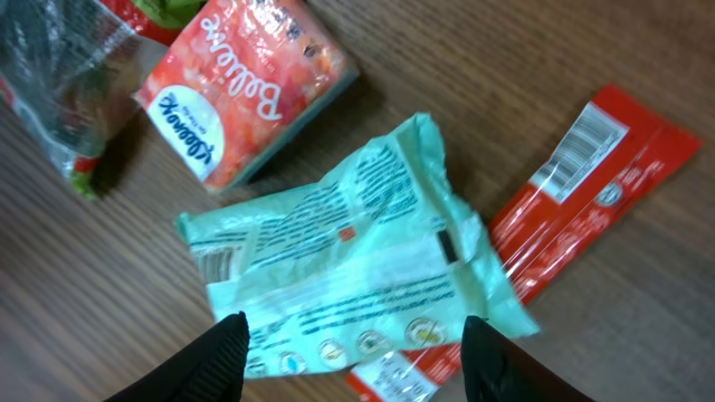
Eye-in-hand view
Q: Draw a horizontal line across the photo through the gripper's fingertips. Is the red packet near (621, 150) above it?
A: Yes
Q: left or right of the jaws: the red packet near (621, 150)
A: right
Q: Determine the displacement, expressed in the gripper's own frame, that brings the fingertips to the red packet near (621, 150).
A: Right by 9.1 centimetres, up by 3.6 centimetres and forward by 4.7 centimetres
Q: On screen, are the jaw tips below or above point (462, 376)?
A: Above
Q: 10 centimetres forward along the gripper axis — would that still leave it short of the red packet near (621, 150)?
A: No
